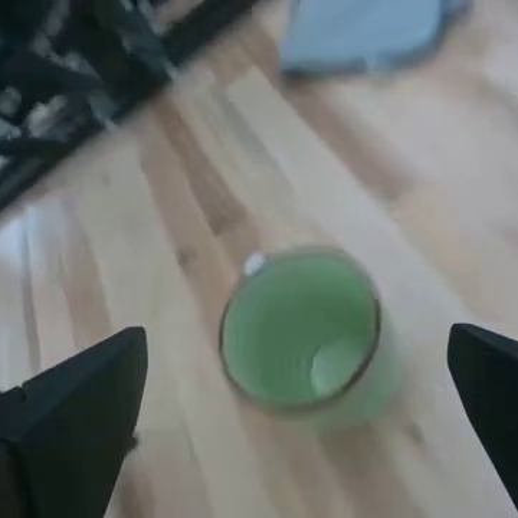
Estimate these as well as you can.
Does a forward translation of 11 centimeters leave the gripper's fingertips short of the point level with the bright green ceramic mug?
(A) Yes
(B) No
Answer:
(A)
With this view, which vertical direction should the gripper go to line up with the grey cloth located at (348, 35)?
(A) down
(B) up
Answer:
(B)
Gripper stays still; the grey cloth located at (348, 35) moves. Left or right in the image to align?
(A) right
(B) left
Answer:
(B)
